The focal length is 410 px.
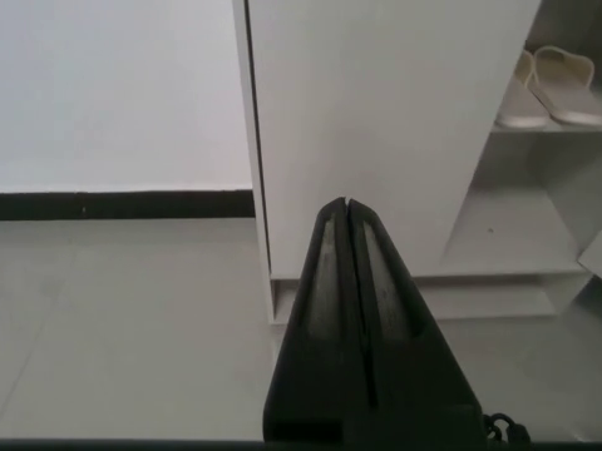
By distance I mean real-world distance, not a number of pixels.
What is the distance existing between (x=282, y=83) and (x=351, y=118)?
0.234 ft

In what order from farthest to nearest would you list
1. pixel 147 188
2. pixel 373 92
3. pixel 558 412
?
pixel 147 188 → pixel 558 412 → pixel 373 92

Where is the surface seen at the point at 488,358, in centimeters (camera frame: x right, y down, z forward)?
(28.4, 20.2, 61.4)

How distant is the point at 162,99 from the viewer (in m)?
0.643

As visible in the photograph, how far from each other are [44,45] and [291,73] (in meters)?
0.445

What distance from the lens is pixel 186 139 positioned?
2.275 ft

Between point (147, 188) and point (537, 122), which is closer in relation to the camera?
point (537, 122)

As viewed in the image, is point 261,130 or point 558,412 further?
point 558,412

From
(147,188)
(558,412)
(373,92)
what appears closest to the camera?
(373,92)

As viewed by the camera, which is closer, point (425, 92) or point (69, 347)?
point (425, 92)

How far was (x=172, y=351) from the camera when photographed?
62.5cm

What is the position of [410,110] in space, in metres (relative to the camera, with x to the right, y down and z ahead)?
(0.100, -0.105, 0.377)

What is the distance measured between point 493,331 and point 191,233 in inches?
21.64

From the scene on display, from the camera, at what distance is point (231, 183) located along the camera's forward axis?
0.758 metres

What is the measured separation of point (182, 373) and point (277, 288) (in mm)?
183

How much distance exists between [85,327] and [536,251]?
2.277ft

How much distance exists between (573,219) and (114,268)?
749 mm

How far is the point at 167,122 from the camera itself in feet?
2.201

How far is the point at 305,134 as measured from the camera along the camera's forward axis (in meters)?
0.388

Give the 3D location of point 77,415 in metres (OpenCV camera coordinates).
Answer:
(-0.303, 0.257, 0.564)

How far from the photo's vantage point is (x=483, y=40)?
33.4 centimetres

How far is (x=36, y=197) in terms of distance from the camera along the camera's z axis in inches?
30.24

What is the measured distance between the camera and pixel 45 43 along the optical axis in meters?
0.587
